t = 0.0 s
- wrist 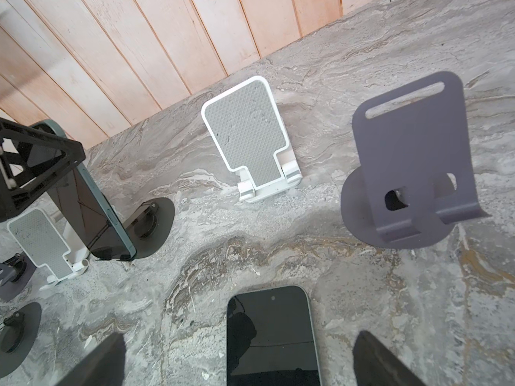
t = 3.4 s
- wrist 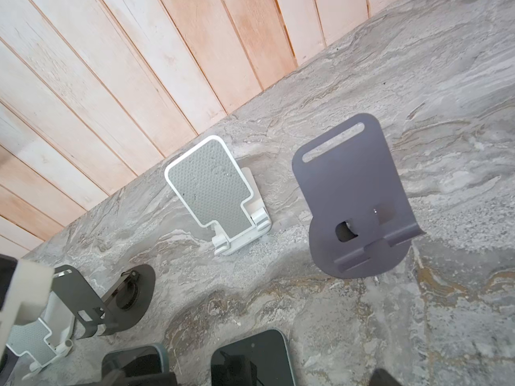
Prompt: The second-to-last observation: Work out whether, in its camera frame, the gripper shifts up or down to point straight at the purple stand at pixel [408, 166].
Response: up

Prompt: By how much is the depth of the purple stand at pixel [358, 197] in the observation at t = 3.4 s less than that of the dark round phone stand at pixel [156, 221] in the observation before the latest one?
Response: 15.5 cm

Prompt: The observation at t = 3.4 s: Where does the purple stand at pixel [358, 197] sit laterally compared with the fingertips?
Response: 7.6 cm right

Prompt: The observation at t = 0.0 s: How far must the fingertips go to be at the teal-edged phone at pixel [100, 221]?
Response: approx. 22.4 cm

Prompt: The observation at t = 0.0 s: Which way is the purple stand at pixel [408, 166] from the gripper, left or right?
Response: right

